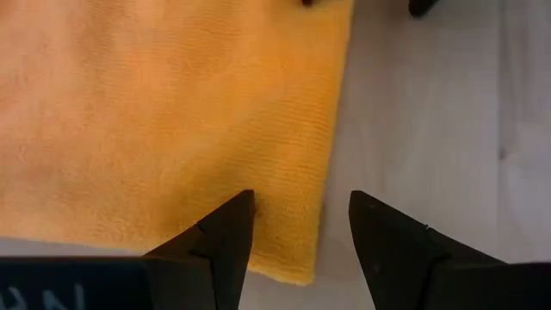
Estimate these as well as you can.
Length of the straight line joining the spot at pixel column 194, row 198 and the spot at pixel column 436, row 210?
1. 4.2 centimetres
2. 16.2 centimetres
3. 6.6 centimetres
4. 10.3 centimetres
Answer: 4.
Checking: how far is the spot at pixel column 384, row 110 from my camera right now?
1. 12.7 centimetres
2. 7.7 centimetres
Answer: 1.
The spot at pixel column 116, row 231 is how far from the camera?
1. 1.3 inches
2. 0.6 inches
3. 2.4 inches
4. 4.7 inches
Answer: 4.
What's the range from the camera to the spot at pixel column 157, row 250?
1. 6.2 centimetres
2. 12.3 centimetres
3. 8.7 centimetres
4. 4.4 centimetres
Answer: 1.
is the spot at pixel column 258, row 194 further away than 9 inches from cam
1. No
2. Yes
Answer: 1.
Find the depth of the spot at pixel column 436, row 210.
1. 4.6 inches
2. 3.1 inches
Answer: 1.
